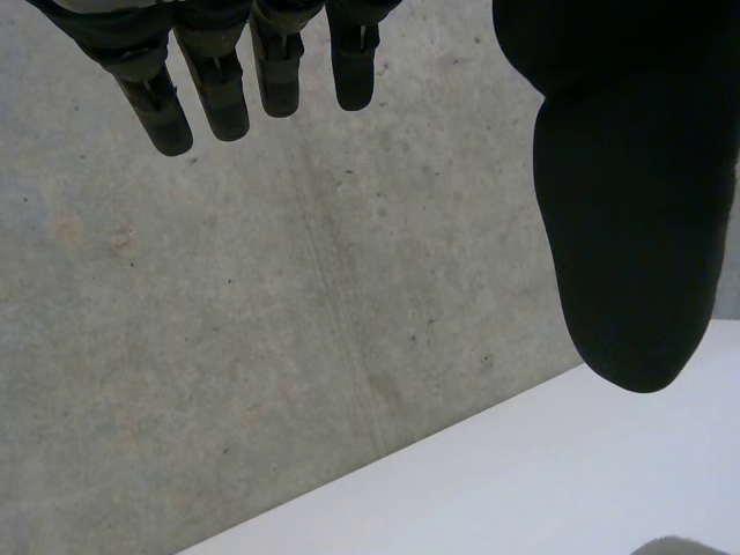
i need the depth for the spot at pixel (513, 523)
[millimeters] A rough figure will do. 441 mm.
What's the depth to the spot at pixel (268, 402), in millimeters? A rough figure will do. Around 628 mm.
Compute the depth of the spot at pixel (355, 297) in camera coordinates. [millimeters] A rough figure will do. That's 667 mm.
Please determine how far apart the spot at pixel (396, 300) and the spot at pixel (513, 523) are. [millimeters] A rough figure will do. It's about 336 mm.
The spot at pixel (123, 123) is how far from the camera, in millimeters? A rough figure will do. Close to 593 mm.
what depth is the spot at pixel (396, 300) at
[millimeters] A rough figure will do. Somewhere near 684 mm.
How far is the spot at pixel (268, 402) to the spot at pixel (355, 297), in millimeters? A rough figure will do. Somewhere around 191 mm.
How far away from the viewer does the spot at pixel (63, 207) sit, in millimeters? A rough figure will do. I'd say 570 mm.
